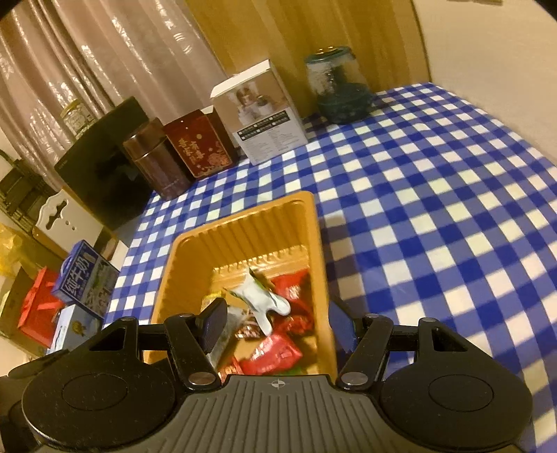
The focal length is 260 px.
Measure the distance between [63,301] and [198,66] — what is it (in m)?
1.313

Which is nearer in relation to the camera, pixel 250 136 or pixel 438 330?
pixel 438 330

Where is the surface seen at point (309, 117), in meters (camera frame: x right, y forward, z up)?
(0.081, 0.606, 0.313)

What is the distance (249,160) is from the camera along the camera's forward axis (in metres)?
0.592

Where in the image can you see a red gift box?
[38,307]

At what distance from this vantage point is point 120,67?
1.055 meters

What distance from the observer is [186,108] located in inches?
52.63

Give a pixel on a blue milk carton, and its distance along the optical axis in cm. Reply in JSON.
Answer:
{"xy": [85, 282], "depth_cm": 74.1}

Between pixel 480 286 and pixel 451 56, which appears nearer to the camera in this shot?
pixel 480 286

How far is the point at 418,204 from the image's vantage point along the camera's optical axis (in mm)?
311

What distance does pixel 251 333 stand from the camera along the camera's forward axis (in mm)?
277

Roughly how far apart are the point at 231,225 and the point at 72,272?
75.0 centimetres

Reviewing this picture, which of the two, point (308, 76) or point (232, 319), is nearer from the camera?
point (232, 319)

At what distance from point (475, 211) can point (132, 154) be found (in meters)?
0.681

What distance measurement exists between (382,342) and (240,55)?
0.629 metres

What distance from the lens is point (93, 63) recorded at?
38.05 inches

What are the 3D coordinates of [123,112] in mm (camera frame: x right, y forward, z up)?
(-551, 726, 460)

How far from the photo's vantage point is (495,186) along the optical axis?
0.874ft

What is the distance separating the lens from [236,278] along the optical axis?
365 mm
